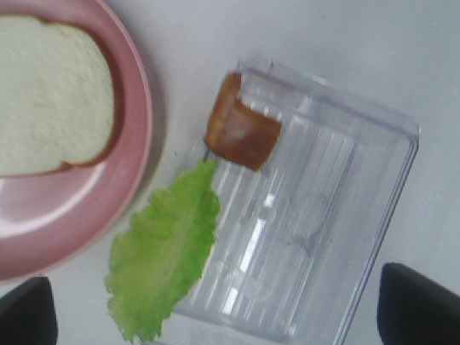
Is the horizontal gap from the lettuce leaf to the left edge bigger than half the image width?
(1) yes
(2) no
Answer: 2
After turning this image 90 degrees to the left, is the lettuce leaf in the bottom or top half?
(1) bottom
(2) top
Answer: 1
